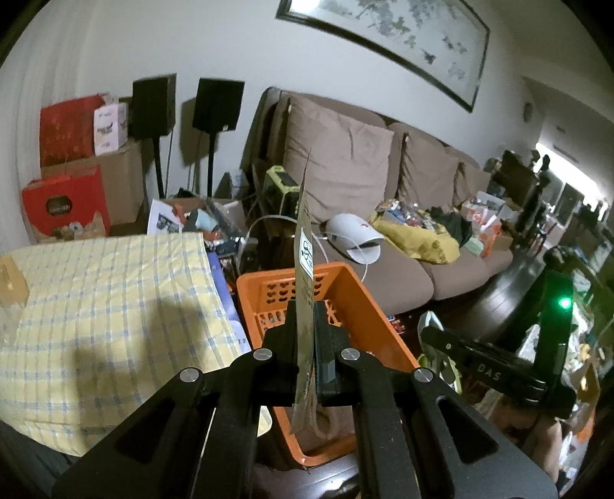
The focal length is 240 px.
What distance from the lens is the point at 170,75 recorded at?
54.3cm

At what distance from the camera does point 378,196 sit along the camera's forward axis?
1054 mm

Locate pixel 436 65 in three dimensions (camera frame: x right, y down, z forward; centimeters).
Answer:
(88.8, -122.7, 106.1)

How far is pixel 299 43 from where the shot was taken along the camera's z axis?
81.6cm

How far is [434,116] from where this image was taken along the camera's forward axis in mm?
1312

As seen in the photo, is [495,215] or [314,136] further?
[495,215]

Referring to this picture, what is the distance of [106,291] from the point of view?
0.27 meters

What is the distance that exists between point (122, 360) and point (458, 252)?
1.15 meters

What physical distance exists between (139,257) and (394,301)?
2.386 ft

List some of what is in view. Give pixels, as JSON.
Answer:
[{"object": "gold foil pouch", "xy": [305, 269]}, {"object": "yellow checked cloth", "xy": [96, 307]}]

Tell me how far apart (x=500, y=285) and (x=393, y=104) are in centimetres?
197.2

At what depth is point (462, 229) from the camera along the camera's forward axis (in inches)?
43.34

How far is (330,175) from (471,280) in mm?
857

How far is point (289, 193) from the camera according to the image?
1.797ft

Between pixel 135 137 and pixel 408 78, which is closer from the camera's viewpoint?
pixel 135 137

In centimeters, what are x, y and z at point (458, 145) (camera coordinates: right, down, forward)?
(128.7, -85.6, 155.4)

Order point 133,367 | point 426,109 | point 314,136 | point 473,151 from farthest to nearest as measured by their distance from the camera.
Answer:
1. point 473,151
2. point 426,109
3. point 314,136
4. point 133,367

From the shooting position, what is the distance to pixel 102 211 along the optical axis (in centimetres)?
53.9
